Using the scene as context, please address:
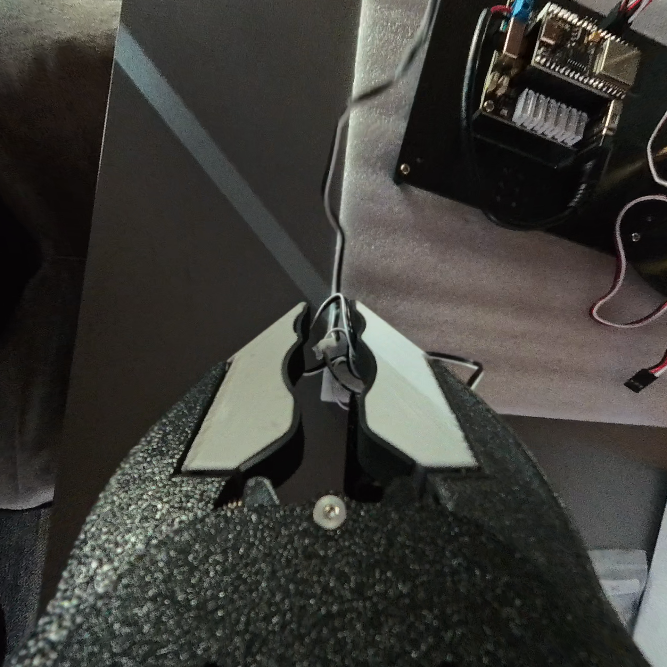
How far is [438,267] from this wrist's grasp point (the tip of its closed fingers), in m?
0.07

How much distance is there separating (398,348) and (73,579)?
92 mm

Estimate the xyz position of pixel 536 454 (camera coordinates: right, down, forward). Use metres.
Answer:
(0.128, 0.076, 0.176)

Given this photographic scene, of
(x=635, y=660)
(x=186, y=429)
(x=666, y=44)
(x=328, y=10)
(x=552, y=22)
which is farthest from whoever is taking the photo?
(x=666, y=44)

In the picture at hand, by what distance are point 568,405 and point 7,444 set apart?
0.43m

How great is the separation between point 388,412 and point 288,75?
0.18m

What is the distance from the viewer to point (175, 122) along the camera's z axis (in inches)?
5.77

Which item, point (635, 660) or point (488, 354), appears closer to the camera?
point (635, 660)

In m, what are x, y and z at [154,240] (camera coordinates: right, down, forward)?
(-0.094, -0.049, 0.146)

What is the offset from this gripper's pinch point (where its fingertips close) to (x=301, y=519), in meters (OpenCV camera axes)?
(-0.005, 0.049, -0.102)

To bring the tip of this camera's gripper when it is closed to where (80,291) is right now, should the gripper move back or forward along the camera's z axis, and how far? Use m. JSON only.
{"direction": "forward", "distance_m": 0.093}

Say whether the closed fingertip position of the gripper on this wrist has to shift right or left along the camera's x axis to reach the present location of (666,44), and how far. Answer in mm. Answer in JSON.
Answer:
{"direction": "right", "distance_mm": 213}

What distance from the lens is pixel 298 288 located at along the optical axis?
0.16 meters

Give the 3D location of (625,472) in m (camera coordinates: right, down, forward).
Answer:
(0.192, 0.092, 0.184)

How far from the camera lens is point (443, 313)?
163 mm

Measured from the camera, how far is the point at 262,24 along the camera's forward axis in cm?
15.1

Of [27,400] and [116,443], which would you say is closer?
[116,443]

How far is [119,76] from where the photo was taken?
0.14 metres

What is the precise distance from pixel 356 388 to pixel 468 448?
0.309 feet

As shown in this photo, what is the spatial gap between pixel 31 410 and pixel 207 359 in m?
0.21

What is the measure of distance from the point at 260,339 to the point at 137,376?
0.09m

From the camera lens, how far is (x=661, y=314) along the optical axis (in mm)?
181

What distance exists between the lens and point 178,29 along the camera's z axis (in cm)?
14.6

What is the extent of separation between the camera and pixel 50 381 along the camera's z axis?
23.7cm

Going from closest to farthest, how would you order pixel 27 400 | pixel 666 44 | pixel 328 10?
pixel 328 10
pixel 666 44
pixel 27 400

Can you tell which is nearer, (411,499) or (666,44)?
(411,499)

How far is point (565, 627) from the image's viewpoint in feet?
0.13
